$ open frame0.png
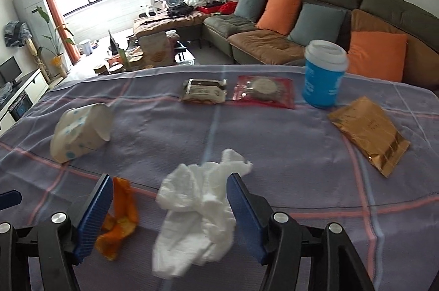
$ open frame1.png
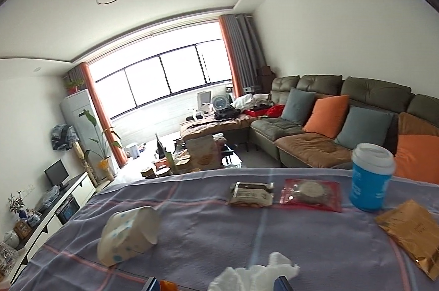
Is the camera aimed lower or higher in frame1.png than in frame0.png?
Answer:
Higher
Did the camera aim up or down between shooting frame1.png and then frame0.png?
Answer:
Down
